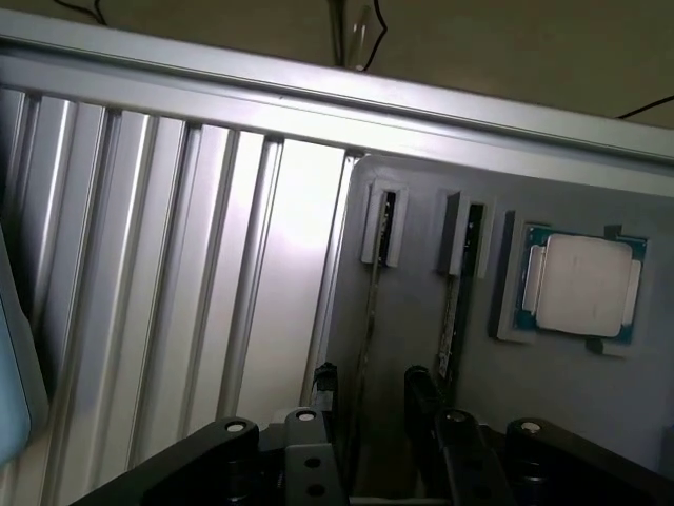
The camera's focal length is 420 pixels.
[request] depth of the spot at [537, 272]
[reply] Approximately 17.8 cm.
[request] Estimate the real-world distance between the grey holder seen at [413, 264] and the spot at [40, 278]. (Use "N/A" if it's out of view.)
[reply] Approximately 17.9 cm.
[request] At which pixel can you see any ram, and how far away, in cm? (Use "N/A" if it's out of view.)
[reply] [371, 316], 19.1 cm
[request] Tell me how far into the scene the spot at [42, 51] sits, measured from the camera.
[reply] Approximately 19.8 cm.
